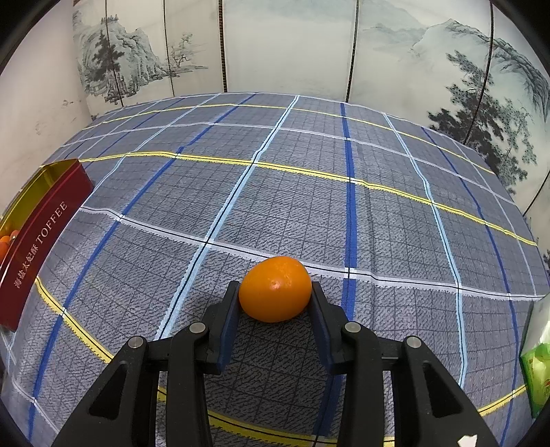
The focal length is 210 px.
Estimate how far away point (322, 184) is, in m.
0.194
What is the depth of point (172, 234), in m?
0.155
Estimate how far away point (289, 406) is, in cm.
8.2
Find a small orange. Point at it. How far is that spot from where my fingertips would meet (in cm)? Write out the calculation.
Where the fingertips would meet: at (274, 291), depth ≈ 12.9 cm
Small orange: at (275, 289), depth ≈ 9.6 cm
Ahead = object depth - fingertip depth = 9.6 - 12.9 = -3.3 cm
Right of the fingertips ≈ 0.0 cm
Down from the fingertips ≈ -1.0 cm
Straight-line distance = √(ahead² + right² + down²) = √((-3.3)² + 0.0² + (-1.0)²) = 3.4 cm
